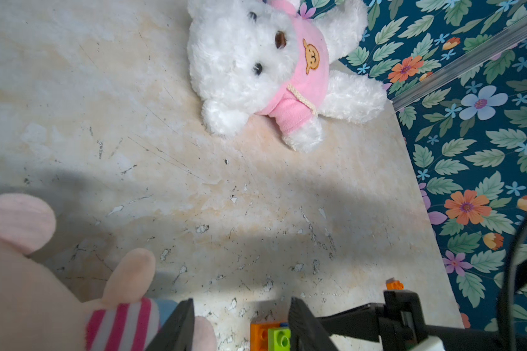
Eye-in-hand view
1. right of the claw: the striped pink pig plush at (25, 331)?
No.
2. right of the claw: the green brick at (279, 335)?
Yes.
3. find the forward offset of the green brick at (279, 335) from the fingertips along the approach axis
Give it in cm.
6.1 cm.
